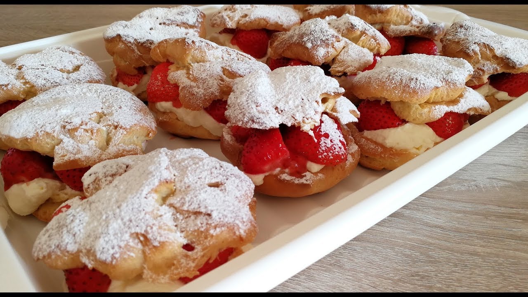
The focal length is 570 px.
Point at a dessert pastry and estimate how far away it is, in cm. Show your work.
Location: (150, 222)
Endpoints: (33, 254), (253, 194)
Span in the image = √((253 − 33)² + (254 − 194)²) = 228 px
Actual span ≈ 9.0 cm
Distance from the camera = focal length × actual span / span in the image = 570 × 9.0 / 228 = 22.5 cm
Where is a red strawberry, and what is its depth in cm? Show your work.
Location: (316, 146)
Endpoints: (283, 135), (346, 154)
Span in the image = √((346 − 283)² + (154 − 135)²) = 66 px
Actual span ≈ 3.3 cm
Distance from the camera = focal length × actual span / span in the image = 570 × 3.3 / 66 = 28.5 cm
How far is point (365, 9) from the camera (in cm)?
39.1
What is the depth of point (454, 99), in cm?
31.4
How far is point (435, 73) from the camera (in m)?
0.31
